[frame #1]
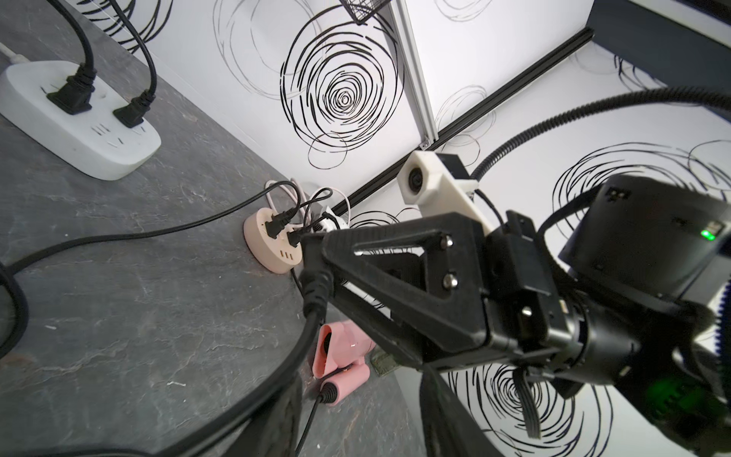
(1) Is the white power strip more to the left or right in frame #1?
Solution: left
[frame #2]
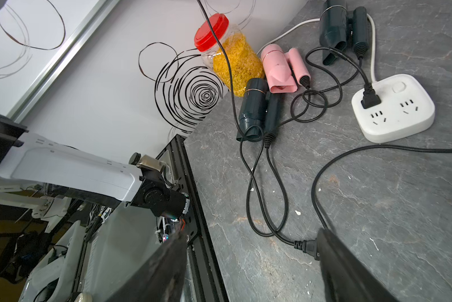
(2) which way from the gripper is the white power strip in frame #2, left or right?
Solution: right
